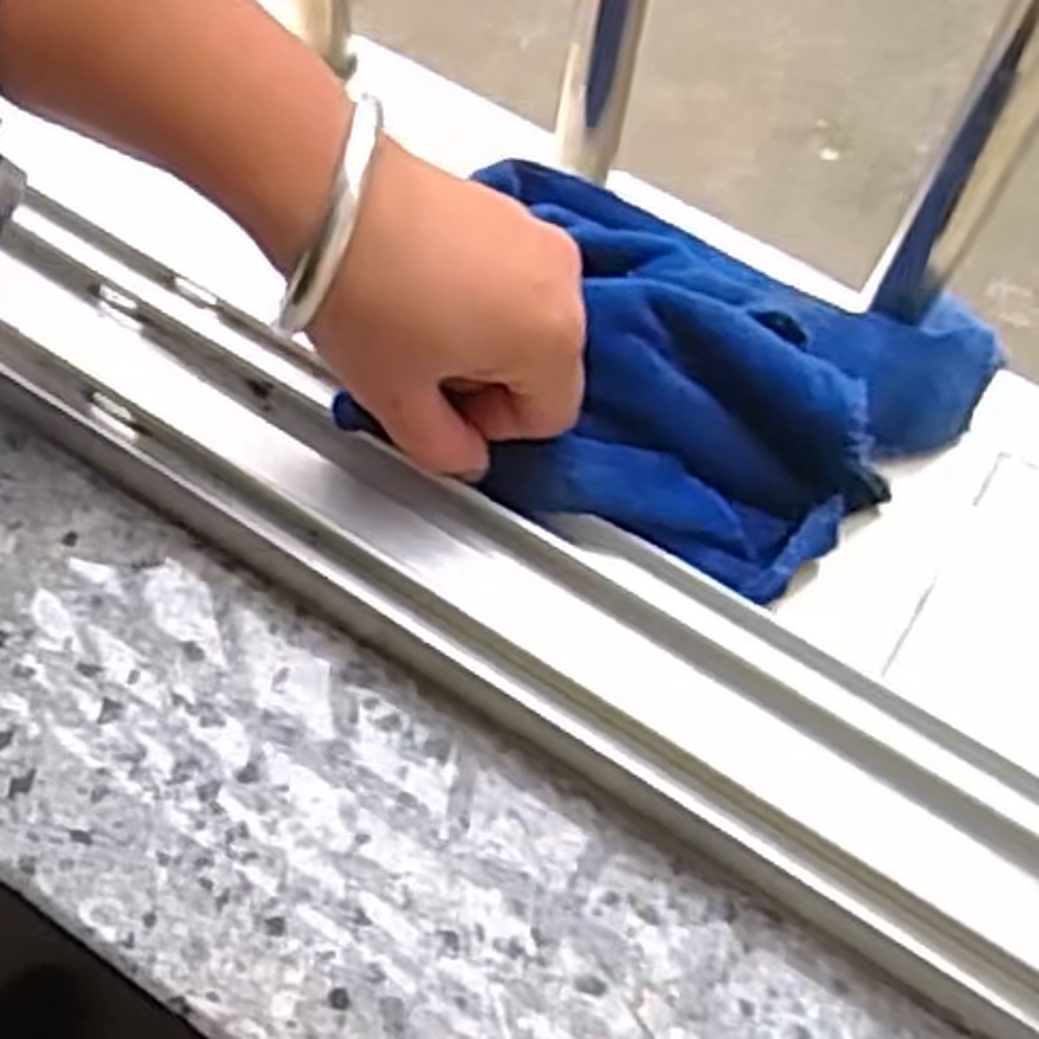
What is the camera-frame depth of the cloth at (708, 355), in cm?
42.7
